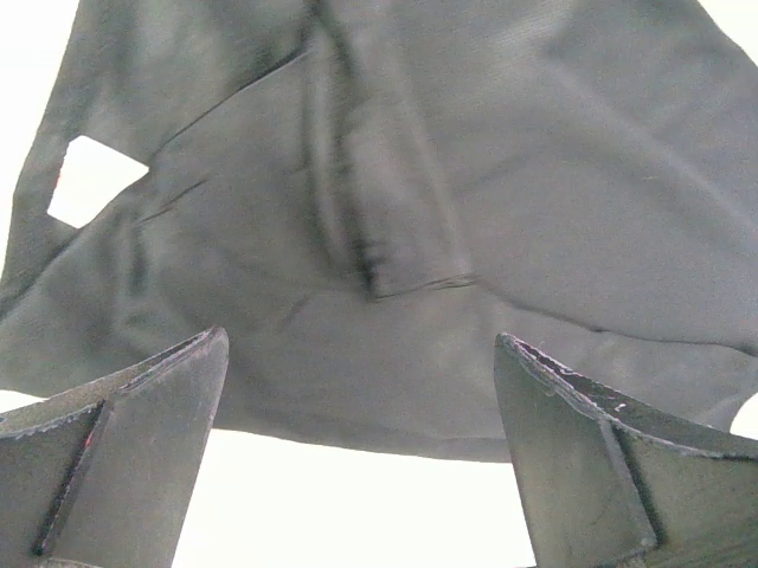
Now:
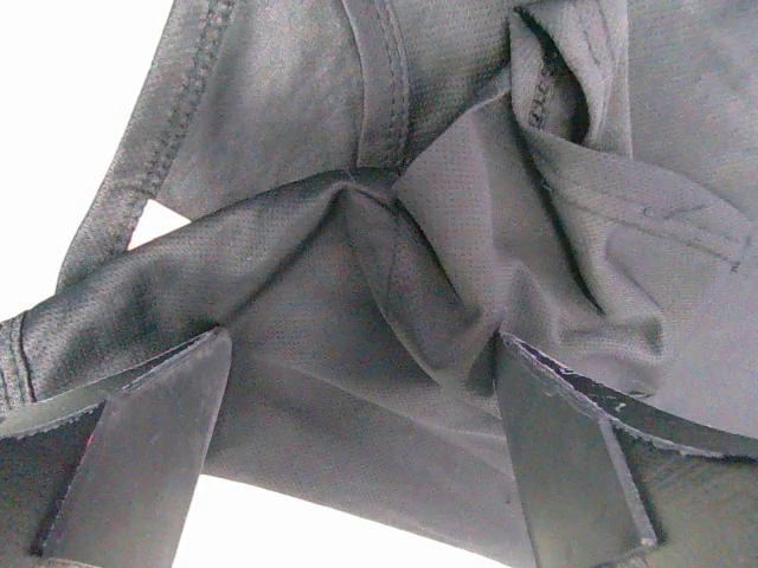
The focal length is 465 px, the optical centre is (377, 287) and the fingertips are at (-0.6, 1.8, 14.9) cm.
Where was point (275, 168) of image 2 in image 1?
[172, 110]
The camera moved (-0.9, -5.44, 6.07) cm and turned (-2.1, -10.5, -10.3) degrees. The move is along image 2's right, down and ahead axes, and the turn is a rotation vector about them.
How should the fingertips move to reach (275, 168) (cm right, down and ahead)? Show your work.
Match in image 1: (172, 110)
Lens distortion: small
Without the rotation = (172, 110) rotated by (2.1, 10.5, 10.3) degrees = (299, 75)
Shift in y = 75 - 168 = -93 px
Pixels from centre = 75 - 287 = -212 px
Depth = (focal length × move down - pixels from centre × move ahead) / shift = (465 × (-5.44) - (-212) × 6.07) / (-93) = (-2529.6 - (-1286.84)) / (-93) = -1242.76 / (-93) = 13.4 cm
Right of the camera = (x - centre x) × depth / focal length = (275 - 377) × 13.4 / 465 = -2.9 cm
Down from the camera = (y - centre y) × depth / focal length = (168 - 287) × 13.4 / 465 = -3.4 cm
Offset = (right, down, depth) - fingertips = (-2.9, -3.4, 13.4) - (-0.6, 1.8, 14.9) = (-2.3, -5.2, -1.5) cm
Between the fingers? no
